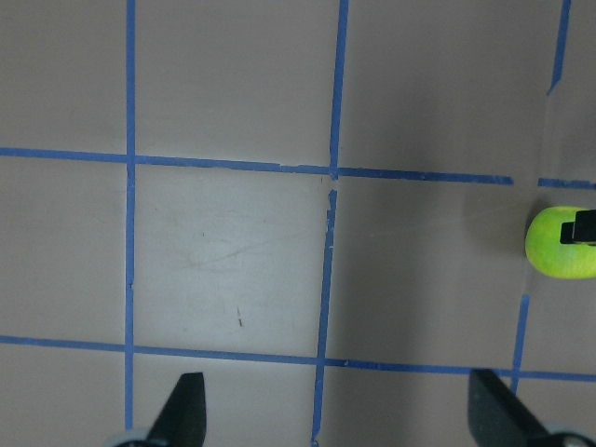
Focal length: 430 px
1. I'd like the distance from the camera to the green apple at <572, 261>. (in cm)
44.1 cm
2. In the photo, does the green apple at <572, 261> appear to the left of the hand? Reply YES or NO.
NO
